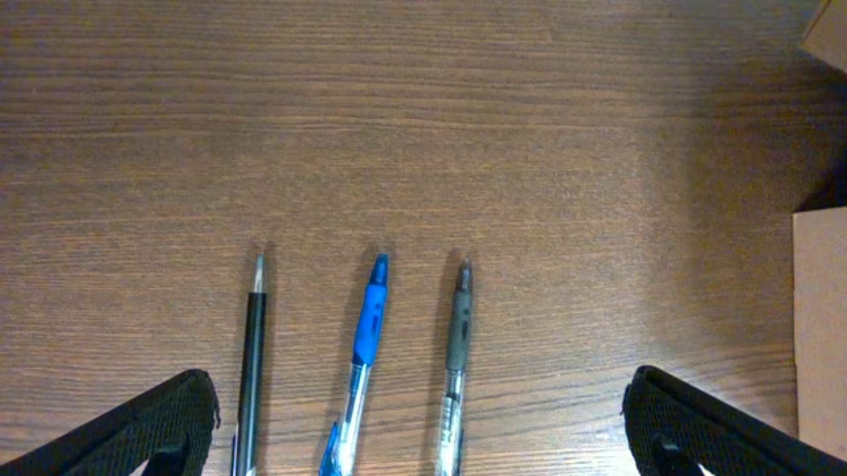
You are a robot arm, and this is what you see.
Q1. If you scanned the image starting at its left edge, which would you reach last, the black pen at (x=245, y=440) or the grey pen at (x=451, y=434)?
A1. the grey pen

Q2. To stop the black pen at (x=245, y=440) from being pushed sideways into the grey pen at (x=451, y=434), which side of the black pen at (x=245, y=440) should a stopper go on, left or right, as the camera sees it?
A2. right

